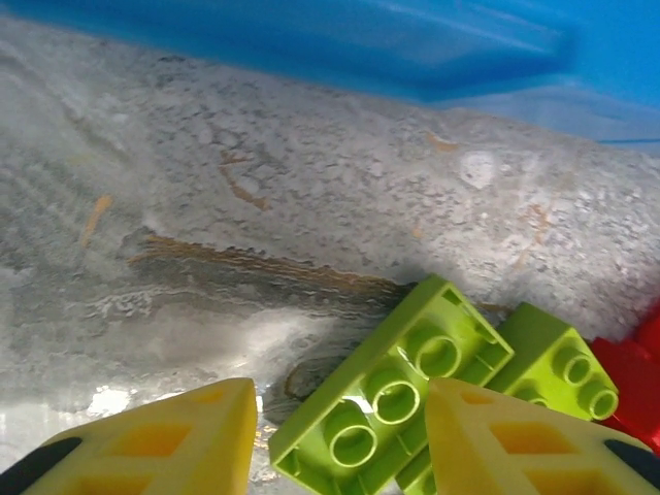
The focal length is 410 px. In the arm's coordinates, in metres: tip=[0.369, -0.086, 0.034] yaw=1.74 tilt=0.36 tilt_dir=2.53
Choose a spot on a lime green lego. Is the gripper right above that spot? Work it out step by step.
Lime green lego: pixel (358, 430)
Where the gripper would land: (329, 377)
Offset right in the picture ≈ 0.007 m
Offset up in the picture ≈ -0.015 m
Picture right, in the arm's axes = (cos(yaw), sin(yaw)) = (cos(1.74), sin(1.74)) = (-0.168, 0.986)
Picture up, in the arm's axes = (-sin(yaw), cos(yaw)) = (-0.986, -0.168)
Move = offset right × picture right + offset up × picture up = 0.007 × (-0.168, 0.986) + (-0.015) × (-0.986, -0.168) = (0.014, 0.009) m
New position = tip + move = (0.369, -0.086) + (0.014, 0.009) = (0.383, -0.077) m
Distance to move = √(0.014² + 0.009²) = 0.017 m
Lined up (within 0.02 m)? 0.017 < 0.02, so yes
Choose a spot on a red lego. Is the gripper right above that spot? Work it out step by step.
Red lego: pixel (633, 373)
Where the gripper would land: (329, 377)
Offset right in the picture ≈ 0.094 m
Offset up in the picture ≈ -0.009 m
Picture right, in the arm's axes = (cos(yaw), sin(yaw)) = (cos(1.74), sin(1.74)) = (-0.168, 0.986)
Picture up, in the arm's axes = (-sin(yaw), cos(yaw)) = (-0.986, -0.168)
Move = offset right × picture right + offset up × picture up = 0.094 × (-0.168, 0.986) + (-0.009) × (-0.986, -0.168) = (-0.007, 0.094) m
New position = tip + move = (0.369, -0.086) + (-0.007, 0.094) = (0.362, 0.008) m
Distance to move = √((-0.007)² + 0.094²) = 0.094 m
Lined up (within 0.02 m)? 0.094 ≥ 0.02, so no
